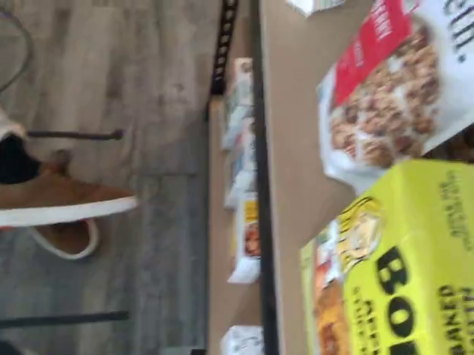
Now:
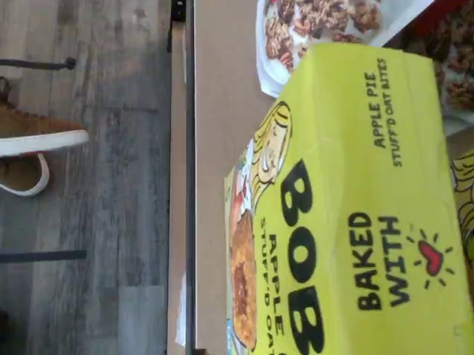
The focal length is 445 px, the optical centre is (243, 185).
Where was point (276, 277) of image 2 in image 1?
[374, 335]
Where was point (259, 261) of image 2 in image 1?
[353, 321]
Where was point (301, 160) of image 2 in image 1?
[396, 245]
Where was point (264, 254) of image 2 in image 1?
[359, 316]
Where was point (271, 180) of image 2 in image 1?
[363, 257]
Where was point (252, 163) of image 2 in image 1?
[338, 241]
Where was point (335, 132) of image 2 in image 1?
[422, 226]
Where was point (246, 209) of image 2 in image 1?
[334, 278]
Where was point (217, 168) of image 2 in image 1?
[292, 240]
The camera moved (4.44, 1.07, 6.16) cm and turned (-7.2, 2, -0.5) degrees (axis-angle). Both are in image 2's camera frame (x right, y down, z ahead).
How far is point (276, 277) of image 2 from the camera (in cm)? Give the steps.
Same point in image 1: (374, 335)
Lens distortion: small
Corrected for the turn = (374, 335) rotated by (7.2, -2, 0.5) degrees = (352, 275)
Shift in x = 352 − 276 = 76 px
Pixels from centre = 352 − 243 = 109 px
Depth = (focal length × move right − pixels from centre × move ahead) ÷ shift = (445 × 4.44 − 109 × 6.16) ÷ 76 = (1975.8 − 671.44) ÷ 76 = 1304.36 ÷ 76 = 17.2 cm
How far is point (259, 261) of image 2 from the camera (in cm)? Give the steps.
Same point in image 1: (353, 321)
Lens distortion: small
Corrected for the turn = (353, 321) rotated by (7.2, -2, 0.5) degrees = (333, 262)
Shift in x = 333 − 259 = 74 px
Pixels from centre = 333 − 243 = 90 px
Depth = (focal length × move right − pixels from centre × move ahead) ÷ shift = (445 × 4.44 − 90 × 6.16) ÷ 74 = (1975.8 − 554.4) ÷ 74 = 1421.4 ÷ 74 = 19.2 cm
